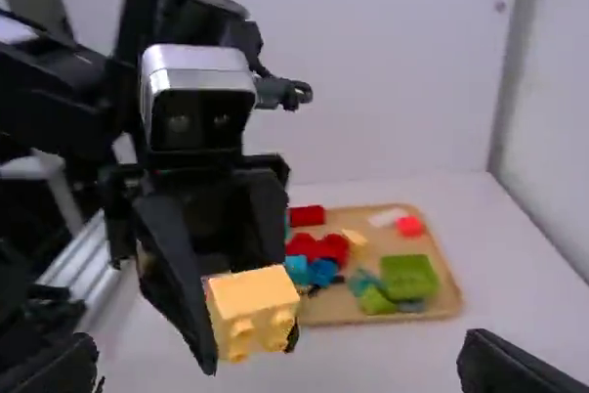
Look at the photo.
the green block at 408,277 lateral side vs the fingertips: right
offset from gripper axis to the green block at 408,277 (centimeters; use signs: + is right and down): [16.9, 22.2]
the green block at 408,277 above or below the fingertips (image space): above
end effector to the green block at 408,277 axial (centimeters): 34.4
